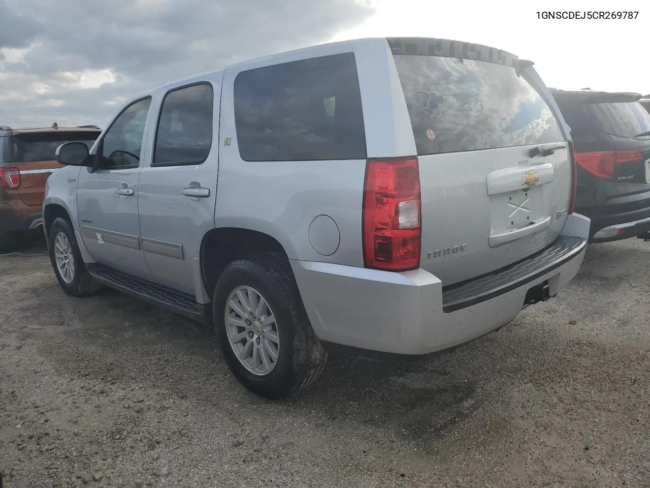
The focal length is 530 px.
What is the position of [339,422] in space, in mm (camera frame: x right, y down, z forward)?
(78, 964, 2893)

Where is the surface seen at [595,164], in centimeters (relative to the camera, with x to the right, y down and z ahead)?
(252, -74, 496)

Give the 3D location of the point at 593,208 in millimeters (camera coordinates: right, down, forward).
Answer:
(2491, -328, 4957)

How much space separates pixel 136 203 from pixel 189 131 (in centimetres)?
76

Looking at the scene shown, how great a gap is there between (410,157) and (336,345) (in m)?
1.00

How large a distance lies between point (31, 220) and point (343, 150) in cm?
631

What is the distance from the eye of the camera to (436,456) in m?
2.53

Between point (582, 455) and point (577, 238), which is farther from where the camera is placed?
point (577, 238)

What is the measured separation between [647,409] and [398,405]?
1311 millimetres

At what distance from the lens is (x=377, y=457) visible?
2.55 meters

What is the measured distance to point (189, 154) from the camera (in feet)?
11.4

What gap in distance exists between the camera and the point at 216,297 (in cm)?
324

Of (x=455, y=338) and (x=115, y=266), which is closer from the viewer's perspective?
(x=455, y=338)

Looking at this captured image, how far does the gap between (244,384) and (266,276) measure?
2.52 feet

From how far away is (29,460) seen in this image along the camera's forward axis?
265 centimetres

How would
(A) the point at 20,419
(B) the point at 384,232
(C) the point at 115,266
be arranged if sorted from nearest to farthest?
(B) the point at 384,232, (A) the point at 20,419, (C) the point at 115,266

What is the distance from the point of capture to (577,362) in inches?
135

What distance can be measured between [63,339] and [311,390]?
2.23 m

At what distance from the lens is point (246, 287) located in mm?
3051

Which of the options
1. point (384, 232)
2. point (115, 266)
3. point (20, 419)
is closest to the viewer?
point (384, 232)

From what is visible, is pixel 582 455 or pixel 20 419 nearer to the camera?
pixel 582 455

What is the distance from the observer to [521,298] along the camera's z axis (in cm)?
281

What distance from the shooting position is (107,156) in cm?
440
